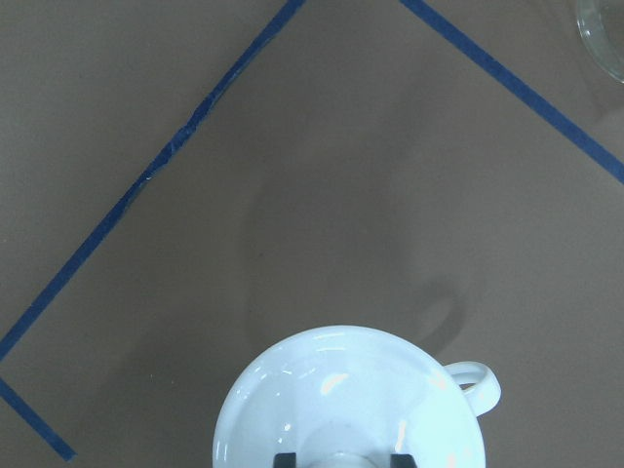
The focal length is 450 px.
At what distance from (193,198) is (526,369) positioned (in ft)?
0.820

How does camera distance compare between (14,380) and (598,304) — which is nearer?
(598,304)

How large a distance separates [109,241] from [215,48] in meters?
0.155

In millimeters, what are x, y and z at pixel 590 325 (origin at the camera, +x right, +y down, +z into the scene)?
(179, 57, 290)

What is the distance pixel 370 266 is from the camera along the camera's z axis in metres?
0.304

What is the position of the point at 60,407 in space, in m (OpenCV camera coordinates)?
(-0.181, 0.124, 0.326)

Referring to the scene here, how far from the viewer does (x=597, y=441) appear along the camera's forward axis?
11.41 inches

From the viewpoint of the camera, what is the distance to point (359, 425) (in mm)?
183

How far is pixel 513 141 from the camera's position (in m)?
0.295

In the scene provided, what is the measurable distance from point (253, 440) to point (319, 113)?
20.9 centimetres

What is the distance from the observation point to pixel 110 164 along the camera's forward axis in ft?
1.058

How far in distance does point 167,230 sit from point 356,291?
13.8 cm

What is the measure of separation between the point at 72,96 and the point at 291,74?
16.0cm

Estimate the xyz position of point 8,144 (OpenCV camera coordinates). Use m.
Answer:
(-0.223, -0.067, 0.330)

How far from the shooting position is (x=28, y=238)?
0.329 m

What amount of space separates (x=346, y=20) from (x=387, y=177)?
0.362ft

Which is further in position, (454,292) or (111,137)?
(111,137)

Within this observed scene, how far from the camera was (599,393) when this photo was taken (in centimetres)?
29.0

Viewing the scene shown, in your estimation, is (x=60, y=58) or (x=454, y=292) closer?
(x=454, y=292)

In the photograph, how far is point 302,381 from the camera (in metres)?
0.190

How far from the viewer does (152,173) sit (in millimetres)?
318
